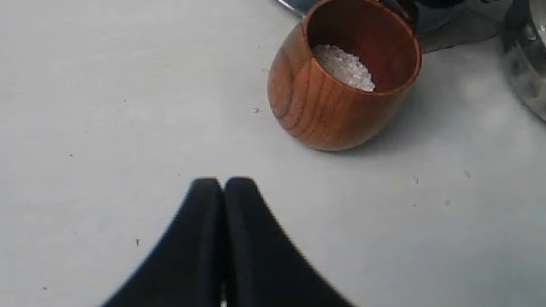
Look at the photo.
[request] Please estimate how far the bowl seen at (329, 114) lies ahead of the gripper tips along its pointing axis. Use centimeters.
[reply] 17.1
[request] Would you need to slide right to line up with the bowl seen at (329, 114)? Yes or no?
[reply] yes
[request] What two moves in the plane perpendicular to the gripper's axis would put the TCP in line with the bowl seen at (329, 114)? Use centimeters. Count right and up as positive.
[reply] (5.9, -5.4)
